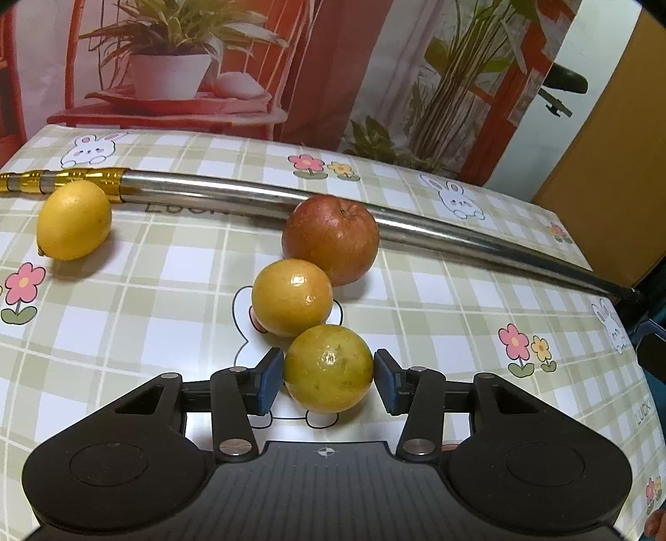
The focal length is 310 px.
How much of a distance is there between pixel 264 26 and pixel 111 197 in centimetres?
34.4

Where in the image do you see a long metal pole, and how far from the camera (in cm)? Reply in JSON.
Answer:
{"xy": [416, 226], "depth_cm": 25.2}

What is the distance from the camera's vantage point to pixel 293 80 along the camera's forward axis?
0.419 meters

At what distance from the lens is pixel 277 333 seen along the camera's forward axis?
0.549ft

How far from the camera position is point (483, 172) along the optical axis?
62.0 centimetres

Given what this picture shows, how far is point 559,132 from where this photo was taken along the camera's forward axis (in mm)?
697

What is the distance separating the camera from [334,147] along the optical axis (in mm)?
538

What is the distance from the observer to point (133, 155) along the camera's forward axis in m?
0.254

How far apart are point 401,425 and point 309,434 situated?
5.5 cm

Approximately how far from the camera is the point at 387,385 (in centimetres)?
11.1

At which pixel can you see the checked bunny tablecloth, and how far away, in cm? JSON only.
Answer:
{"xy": [125, 316], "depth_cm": 15.9}

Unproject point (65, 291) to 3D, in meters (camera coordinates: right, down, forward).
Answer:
(-0.174, 0.007, 0.151)

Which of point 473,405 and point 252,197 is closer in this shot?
point 473,405

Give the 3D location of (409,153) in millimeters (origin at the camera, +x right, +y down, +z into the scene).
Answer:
(161, -253, 565)

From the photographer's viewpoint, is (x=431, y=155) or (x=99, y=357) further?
(x=431, y=155)

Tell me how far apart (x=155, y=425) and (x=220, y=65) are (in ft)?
1.618

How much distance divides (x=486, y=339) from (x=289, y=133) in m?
0.454

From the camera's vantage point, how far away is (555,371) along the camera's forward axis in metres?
0.226

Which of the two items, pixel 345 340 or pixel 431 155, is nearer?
pixel 345 340
